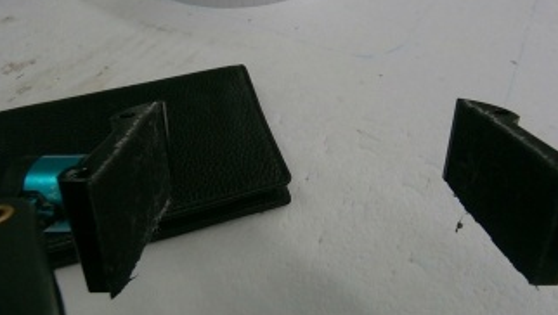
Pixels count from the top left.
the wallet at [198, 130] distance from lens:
18.3 cm
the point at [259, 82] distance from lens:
23.4 cm
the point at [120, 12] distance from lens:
29.7 cm
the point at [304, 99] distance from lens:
22.3 cm
